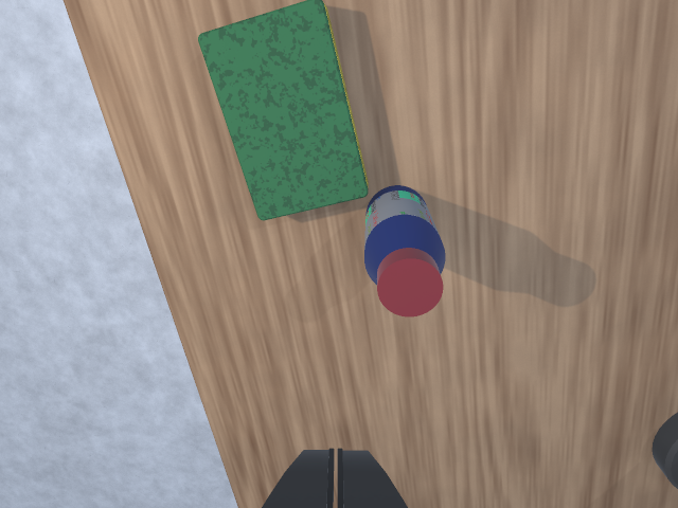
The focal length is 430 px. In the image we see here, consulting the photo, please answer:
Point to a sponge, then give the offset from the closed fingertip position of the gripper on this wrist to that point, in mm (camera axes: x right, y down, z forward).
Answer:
[287,109], offset (-29, -131, 157)

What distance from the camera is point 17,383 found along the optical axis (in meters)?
1.43

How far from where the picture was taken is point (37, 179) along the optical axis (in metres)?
1.15

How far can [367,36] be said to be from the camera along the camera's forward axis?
0.26 meters

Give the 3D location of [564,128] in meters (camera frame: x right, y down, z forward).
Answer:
(0.142, -0.079, 0.272)

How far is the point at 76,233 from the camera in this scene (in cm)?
120.0

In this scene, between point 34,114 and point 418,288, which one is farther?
point 34,114

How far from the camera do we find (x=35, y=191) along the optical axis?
1.16m

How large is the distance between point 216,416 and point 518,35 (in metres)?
0.37

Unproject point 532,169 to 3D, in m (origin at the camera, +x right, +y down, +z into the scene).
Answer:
(0.127, -0.055, 0.283)

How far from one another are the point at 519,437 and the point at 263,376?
0.23 m

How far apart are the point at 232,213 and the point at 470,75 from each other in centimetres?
18.2

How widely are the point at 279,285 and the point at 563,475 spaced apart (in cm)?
30.4

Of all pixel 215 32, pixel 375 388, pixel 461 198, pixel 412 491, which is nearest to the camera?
pixel 215 32

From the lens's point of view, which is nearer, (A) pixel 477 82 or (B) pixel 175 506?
(A) pixel 477 82

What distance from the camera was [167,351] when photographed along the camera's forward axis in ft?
4.38

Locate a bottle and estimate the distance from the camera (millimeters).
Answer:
[404,252], 199 millimeters

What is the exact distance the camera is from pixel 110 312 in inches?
50.93

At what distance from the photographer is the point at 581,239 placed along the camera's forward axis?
0.979ft
